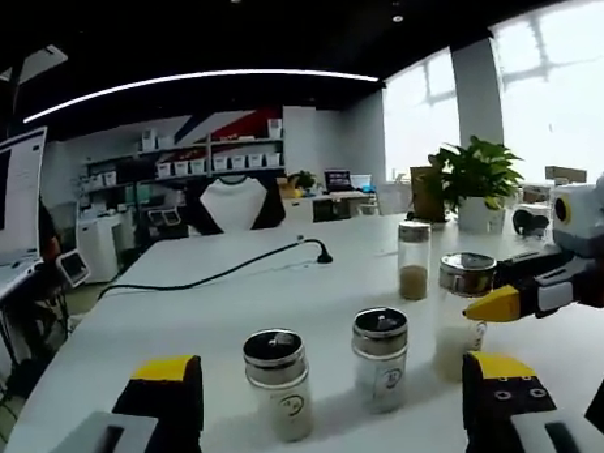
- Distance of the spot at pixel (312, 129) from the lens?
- 5.24 m.
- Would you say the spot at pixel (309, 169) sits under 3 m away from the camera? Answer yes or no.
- No.
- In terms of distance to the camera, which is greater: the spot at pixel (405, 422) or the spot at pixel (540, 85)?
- The spot at pixel (540, 85).
